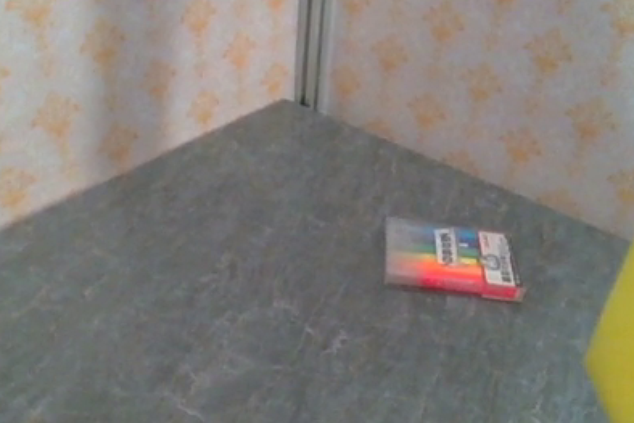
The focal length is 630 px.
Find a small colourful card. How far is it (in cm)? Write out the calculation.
Location: (469, 261)
Opposite edges: (387, 249), (516, 268)
Span in the image = sqrt((516 - 387)^2 + (268 - 249)^2) = 130 px
Actual span: about 13.1 cm
Depth = focal length * actual span / span in the image = 630 * 13.1 / 130 = 63.5 cm
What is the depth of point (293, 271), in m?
0.650
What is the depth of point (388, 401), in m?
0.522
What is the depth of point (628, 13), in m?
0.668
